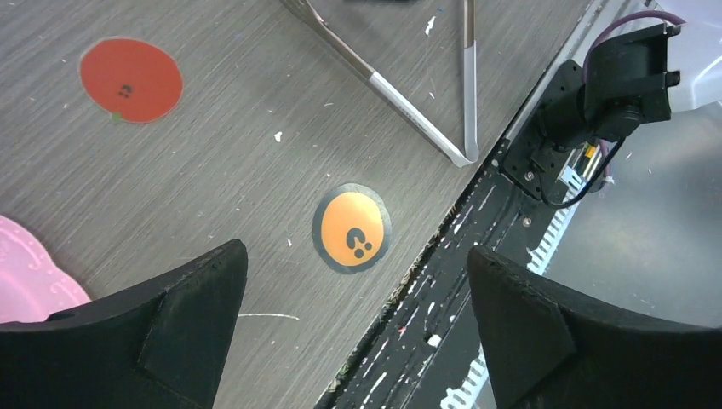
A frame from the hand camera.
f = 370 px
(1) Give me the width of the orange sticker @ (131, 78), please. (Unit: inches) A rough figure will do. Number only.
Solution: 3
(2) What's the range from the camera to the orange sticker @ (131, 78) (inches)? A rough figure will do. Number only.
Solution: 13
